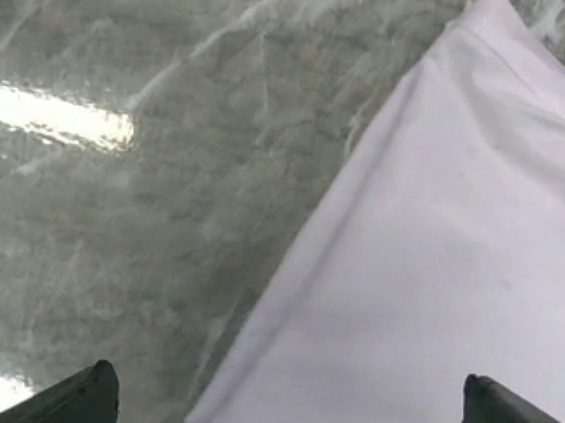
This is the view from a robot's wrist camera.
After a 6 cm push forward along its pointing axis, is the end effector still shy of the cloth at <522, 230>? Yes.
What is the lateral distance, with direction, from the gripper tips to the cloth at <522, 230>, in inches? 3.6 to the right
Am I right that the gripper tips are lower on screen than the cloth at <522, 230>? Yes.
